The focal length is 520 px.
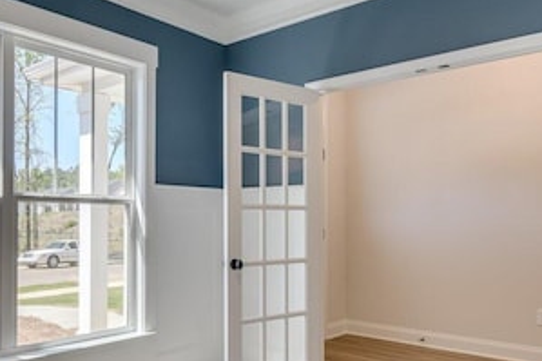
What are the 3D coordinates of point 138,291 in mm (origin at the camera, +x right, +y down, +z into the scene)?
(-914, 758, 3475)

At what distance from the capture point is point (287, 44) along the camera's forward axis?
3954 millimetres

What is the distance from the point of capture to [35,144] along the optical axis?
2.97 metres

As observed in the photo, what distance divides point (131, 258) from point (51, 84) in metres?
1.25

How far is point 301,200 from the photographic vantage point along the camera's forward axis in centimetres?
355

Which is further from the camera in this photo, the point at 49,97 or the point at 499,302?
the point at 499,302

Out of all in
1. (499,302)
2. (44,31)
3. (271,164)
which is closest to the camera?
(44,31)

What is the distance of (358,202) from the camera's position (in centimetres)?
553

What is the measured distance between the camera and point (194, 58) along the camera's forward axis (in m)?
3.99

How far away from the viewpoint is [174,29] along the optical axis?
12.6 ft

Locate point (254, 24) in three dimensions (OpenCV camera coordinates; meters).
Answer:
(-0.15, -1.18, 4.09)

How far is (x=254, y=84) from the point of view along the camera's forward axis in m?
3.30

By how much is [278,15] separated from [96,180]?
180 centimetres

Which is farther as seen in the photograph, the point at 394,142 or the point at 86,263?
the point at 394,142

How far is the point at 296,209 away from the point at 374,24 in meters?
1.29

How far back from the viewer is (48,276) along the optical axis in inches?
117

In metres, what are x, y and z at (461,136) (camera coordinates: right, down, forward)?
(1.70, -0.38, 5.00)

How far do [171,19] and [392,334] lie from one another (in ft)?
11.6

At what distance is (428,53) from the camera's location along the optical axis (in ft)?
10.8

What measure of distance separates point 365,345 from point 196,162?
244 centimetres

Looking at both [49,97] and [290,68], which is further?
[290,68]

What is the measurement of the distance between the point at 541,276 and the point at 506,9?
7.95 feet

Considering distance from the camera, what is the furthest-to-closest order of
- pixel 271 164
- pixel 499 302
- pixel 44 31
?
pixel 499 302, pixel 271 164, pixel 44 31
